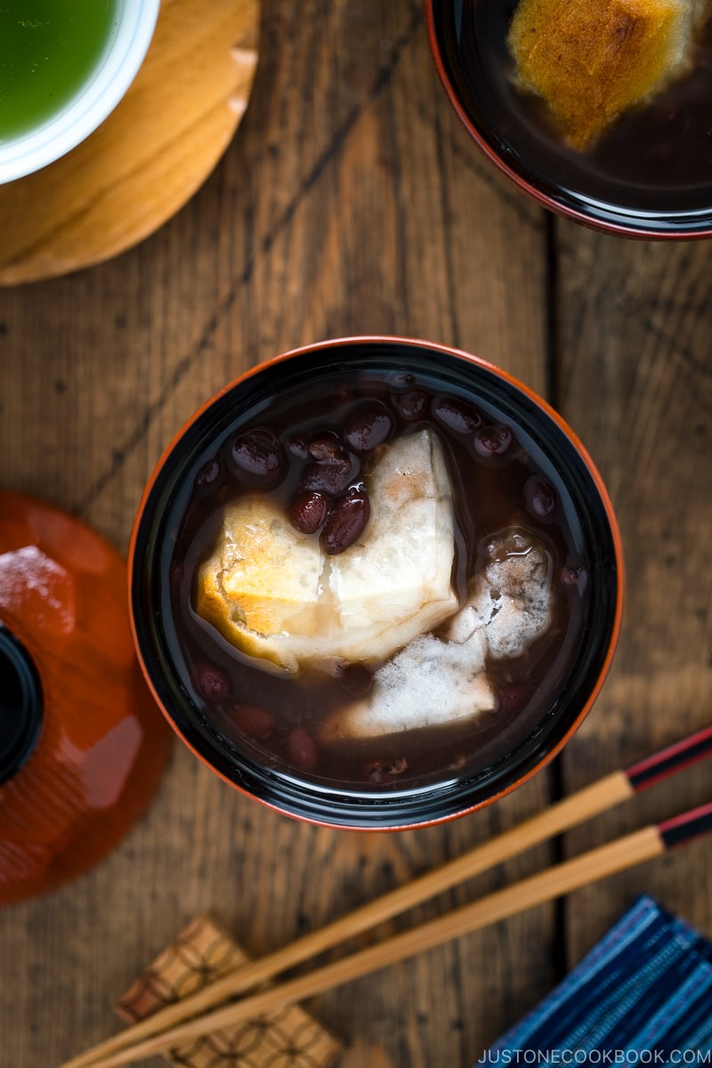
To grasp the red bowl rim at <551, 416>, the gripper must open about 11.7 cm.
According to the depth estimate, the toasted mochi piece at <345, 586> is 36.9 cm from the camera.
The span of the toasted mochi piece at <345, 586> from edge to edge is 6.3 cm.
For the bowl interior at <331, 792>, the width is 11.9 cm.
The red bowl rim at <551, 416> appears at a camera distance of 36.1 cm.
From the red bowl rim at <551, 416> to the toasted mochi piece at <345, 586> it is 6.4 cm.
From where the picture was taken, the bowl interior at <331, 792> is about 38.0 cm away.
